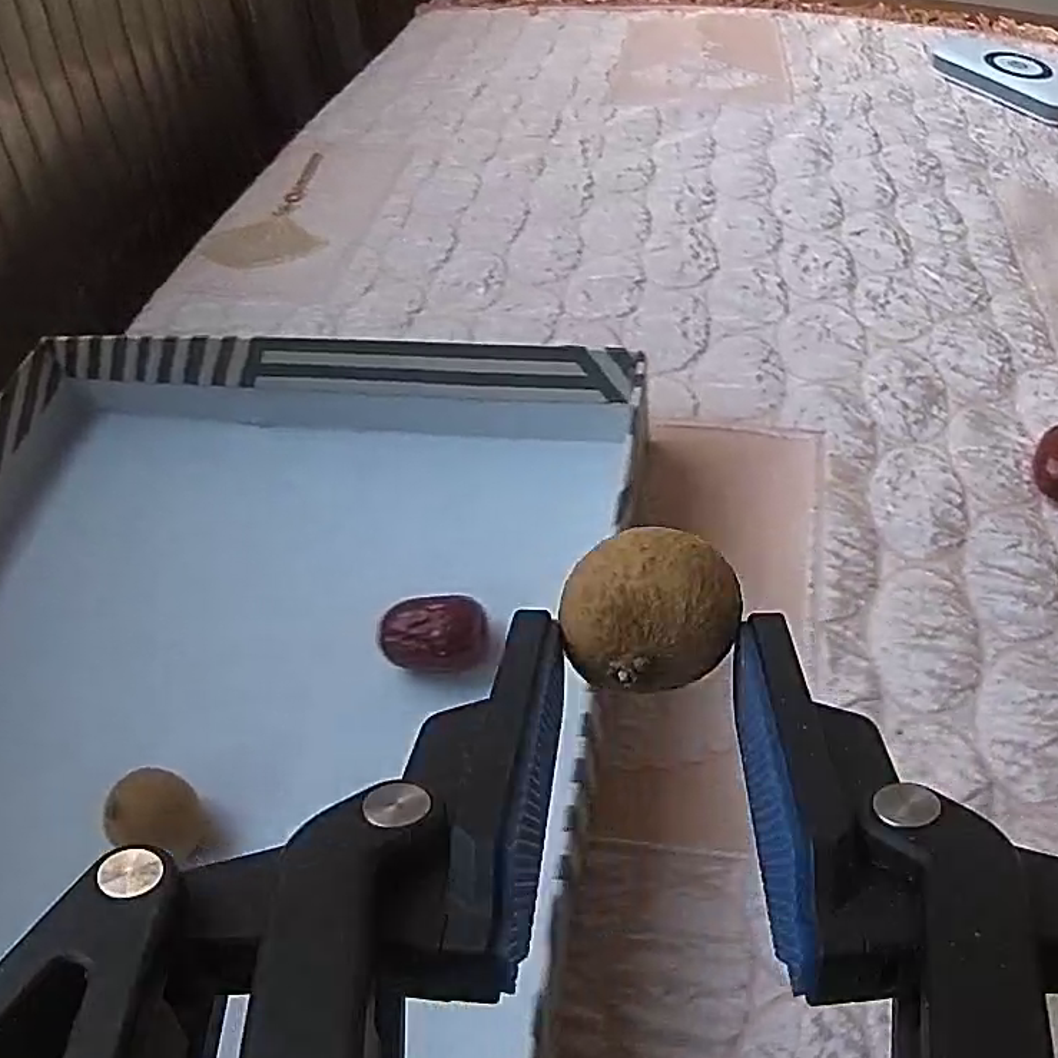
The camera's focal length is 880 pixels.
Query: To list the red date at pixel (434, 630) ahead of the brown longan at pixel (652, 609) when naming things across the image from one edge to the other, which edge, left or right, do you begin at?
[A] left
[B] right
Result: [A] left
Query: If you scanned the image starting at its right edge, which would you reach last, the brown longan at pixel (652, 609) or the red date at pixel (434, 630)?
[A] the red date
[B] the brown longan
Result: [A] the red date
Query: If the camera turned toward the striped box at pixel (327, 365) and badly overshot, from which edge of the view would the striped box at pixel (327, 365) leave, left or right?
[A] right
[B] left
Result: [A] right
